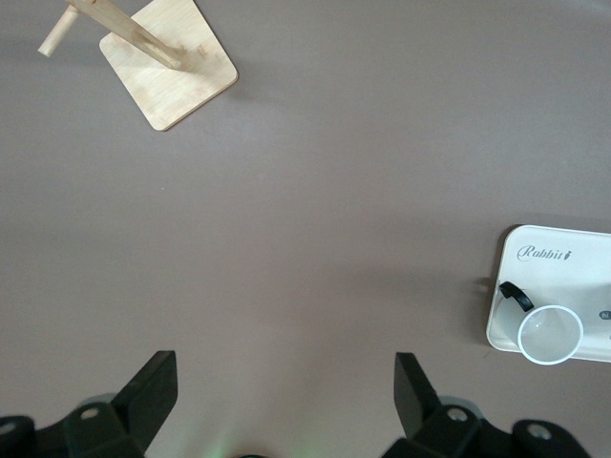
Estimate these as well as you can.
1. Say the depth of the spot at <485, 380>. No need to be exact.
66 centimeters.
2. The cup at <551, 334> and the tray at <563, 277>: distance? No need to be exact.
10 centimeters.
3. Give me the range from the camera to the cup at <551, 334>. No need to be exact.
59 centimeters.
